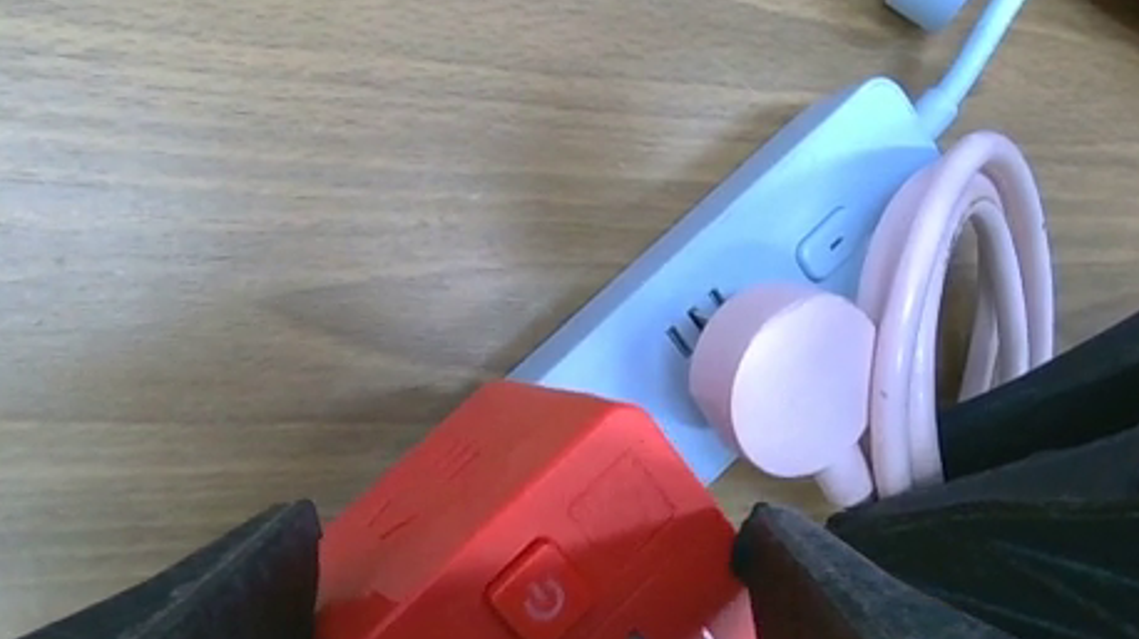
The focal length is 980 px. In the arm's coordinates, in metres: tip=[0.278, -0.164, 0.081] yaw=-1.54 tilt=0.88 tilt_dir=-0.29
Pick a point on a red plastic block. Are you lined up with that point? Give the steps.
Red plastic block: at (533, 625)
Going straight down, the gripper lands at: (533, 522)
Error right in the image ≈ -0.005 m
Error up in the image ≈ -0.012 m
Image right, in the arm's axes = (cos(yaw), sin(yaw)) = (cos(-1.54), sin(-1.54)) = (0.031, -1.000)
Image up, in the arm's axes = (-sin(yaw), cos(yaw)) = (1.000, 0.031)
Move = error right × image right + error up × image up = -0.005 × (0.031, -1.000) + (-0.012) × (1.000, 0.031) = (-0.012, 0.005) m
Goal = tip + move = (0.278, -0.164) + (-0.012, 0.005) = (0.266, -0.159) m
Length of the move = √((-0.012)² + 0.005²) = 0.013 m
Lined up (within 0.02 m)? 0.013 < 0.02, so yes
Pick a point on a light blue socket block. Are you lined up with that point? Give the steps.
Light blue socket block: at (794, 217)
Going straight down, the gripper lands at: (533, 522)
Error right in the image ≈ 0.076 m
Error up in the image ≈ 0.055 m
Image right, in the arm's axes = (cos(yaw), sin(yaw)) = (cos(-1.54), sin(-1.54)) = (0.031, -1.000)
Image up, in the arm's axes = (-sin(yaw), cos(yaw)) = (1.000, 0.031)
Move = error right × image right + error up × image up = 0.076 × (0.031, -1.000) + 0.055 × (1.000, 0.031) = (0.057, -0.074) m
Goal = tip + move = (0.278, -0.164) + (0.057, -0.074) = (0.335, -0.238) m
Length of the move = √(0.057² + (-0.074)²) = 0.093 m
Lined up (within 0.02 m)? 0.093 ≥ 0.02, so no
